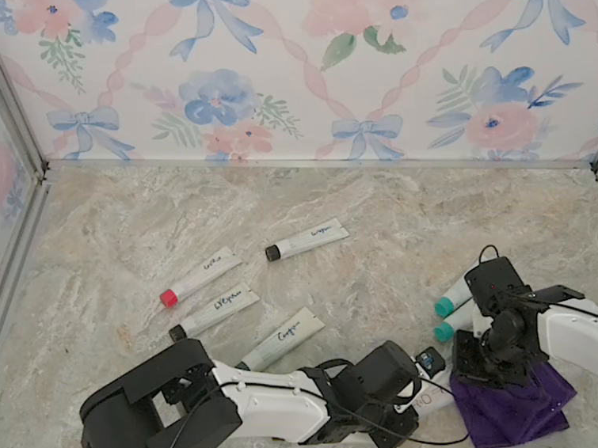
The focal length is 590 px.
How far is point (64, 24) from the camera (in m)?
1.022
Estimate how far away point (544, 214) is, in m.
1.156
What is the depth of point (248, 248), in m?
1.101
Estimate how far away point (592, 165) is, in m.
1.260
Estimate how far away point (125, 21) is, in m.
1.023
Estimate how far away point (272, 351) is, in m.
0.950
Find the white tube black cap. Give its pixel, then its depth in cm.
(333, 232), 111.4 cm
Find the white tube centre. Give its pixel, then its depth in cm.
(306, 324), 99.3 cm
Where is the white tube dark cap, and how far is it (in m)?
(238, 298), 1.023 m
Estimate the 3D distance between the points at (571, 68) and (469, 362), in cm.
60.9
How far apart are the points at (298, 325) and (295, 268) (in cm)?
12.0
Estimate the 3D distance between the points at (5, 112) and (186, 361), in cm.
82.1
